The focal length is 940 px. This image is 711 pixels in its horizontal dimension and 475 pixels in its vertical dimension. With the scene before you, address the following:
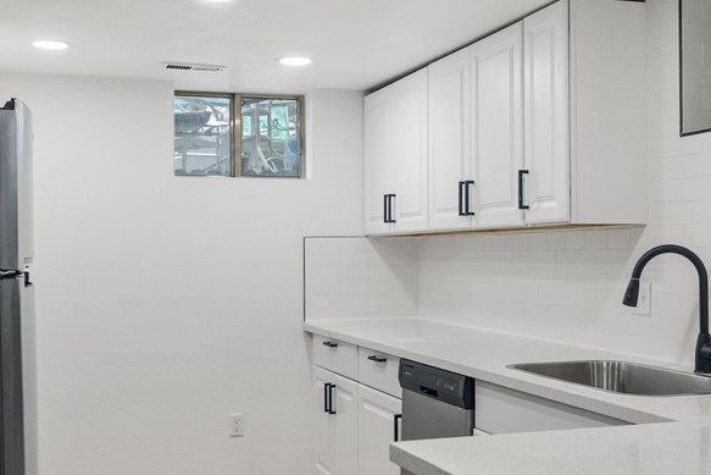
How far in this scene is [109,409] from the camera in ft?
15.6

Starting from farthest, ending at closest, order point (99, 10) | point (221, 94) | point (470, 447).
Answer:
point (221, 94), point (99, 10), point (470, 447)

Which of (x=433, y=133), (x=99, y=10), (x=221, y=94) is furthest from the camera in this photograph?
(x=221, y=94)

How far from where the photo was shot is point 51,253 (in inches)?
185

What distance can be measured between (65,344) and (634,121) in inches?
117

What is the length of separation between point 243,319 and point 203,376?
1.20 ft

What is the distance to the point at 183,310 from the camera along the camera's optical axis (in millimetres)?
4886

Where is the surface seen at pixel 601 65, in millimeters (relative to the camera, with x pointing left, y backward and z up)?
(-845, -3213, 589)

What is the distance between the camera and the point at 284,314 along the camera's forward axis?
5054 millimetres

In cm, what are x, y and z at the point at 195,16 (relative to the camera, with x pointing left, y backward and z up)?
(60, -356, 83)

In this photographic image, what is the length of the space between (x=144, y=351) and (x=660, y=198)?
2769mm

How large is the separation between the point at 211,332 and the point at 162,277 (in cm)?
38

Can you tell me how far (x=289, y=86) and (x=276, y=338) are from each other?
4.42 ft

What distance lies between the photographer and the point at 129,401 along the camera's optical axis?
15.7 ft

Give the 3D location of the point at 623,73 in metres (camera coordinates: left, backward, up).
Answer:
(-0.93, -3.24, 0.56)

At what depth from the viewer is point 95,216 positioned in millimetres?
4765

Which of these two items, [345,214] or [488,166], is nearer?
[488,166]

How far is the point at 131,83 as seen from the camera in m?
4.83

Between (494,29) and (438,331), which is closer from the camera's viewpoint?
(494,29)

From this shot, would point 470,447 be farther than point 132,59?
No

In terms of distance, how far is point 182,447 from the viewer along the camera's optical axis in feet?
16.0

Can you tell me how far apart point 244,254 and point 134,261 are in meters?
0.57

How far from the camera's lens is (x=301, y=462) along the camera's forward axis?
5052mm
